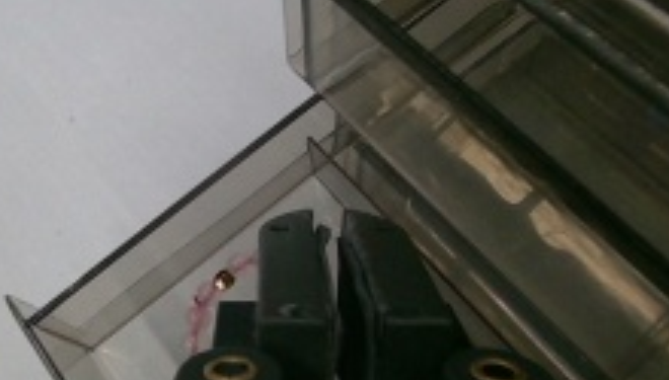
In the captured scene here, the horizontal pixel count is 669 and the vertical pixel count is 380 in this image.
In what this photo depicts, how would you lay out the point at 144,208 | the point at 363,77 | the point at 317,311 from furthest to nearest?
1. the point at 144,208
2. the point at 363,77
3. the point at 317,311

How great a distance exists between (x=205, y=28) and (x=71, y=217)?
7.6cm

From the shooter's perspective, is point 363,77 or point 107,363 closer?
point 363,77

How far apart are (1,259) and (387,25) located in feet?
0.474

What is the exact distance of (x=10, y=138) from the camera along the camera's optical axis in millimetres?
199

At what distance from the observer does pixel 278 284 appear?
8.3 cm

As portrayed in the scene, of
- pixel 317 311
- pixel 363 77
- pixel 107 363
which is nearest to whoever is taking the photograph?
pixel 317 311

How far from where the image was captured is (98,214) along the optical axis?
187 mm

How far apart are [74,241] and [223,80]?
0.223 feet

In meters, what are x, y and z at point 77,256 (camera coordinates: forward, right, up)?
(0.181, -0.073, -0.019)

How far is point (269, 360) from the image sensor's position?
0.234 ft

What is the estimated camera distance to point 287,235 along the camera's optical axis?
98 millimetres

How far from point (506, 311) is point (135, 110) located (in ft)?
0.411

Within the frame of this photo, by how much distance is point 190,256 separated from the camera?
180 millimetres

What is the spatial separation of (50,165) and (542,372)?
0.545 ft

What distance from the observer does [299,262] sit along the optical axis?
8.9cm

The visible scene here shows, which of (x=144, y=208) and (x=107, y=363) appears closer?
(x=107, y=363)

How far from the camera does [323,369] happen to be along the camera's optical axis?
76 mm

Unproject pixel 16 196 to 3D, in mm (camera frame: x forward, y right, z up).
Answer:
(190, -96, -2)

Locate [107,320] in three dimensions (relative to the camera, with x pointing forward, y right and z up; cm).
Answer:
(17.2, -6.1, -3.5)

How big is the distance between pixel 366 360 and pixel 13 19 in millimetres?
200

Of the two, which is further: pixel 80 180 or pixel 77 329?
pixel 80 180

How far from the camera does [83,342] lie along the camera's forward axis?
0.170 metres
